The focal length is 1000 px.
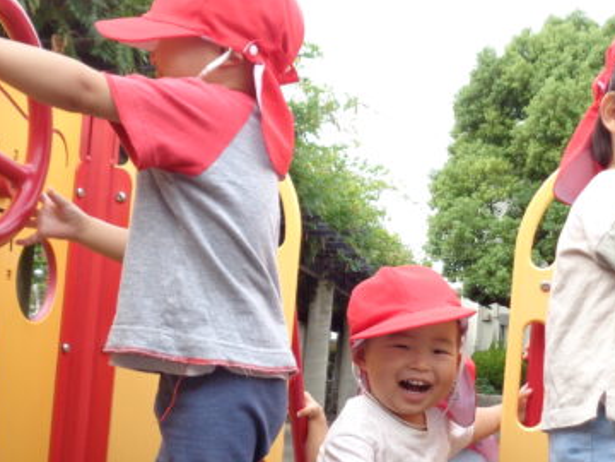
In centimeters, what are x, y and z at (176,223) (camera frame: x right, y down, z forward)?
(-19, -1, 144)

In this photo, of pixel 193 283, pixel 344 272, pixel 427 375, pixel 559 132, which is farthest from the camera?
pixel 559 132

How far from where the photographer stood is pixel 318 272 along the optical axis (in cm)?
1040

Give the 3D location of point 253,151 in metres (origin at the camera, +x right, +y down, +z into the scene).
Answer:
(-0.08, -0.12, 1.50)

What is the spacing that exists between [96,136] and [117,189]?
11cm

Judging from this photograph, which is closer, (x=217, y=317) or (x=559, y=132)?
(x=217, y=317)

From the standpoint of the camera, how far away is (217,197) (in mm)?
1437

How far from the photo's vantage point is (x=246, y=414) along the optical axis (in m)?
1.42

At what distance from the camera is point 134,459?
2035 mm

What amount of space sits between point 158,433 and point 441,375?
1.93ft

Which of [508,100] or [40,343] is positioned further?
[508,100]

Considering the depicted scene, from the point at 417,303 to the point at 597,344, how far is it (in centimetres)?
53

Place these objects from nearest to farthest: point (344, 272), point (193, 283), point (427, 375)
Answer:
point (193, 283), point (427, 375), point (344, 272)

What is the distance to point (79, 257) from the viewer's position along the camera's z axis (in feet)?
6.80

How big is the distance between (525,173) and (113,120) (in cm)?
1576

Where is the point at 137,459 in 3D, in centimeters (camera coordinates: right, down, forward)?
(-35, 47, 204)

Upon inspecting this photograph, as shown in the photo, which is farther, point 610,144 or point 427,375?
point 427,375

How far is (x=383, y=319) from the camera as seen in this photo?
188 cm

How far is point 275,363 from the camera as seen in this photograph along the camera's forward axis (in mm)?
1445

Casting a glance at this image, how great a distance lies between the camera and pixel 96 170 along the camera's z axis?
6.84ft

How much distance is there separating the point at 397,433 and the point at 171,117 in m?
0.81

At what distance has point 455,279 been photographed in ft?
54.9

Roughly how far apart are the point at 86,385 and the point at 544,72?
1589cm
